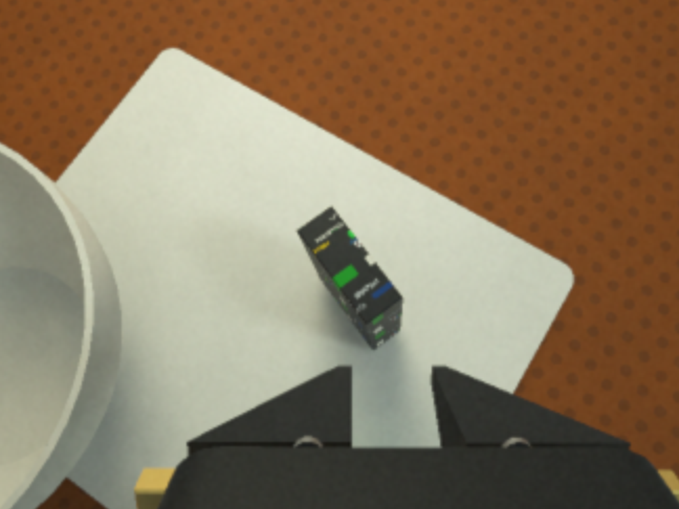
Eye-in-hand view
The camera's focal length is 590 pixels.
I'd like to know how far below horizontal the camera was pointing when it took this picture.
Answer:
about 73°
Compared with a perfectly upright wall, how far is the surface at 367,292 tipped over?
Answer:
about 90°
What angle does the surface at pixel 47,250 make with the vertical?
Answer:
about 40°
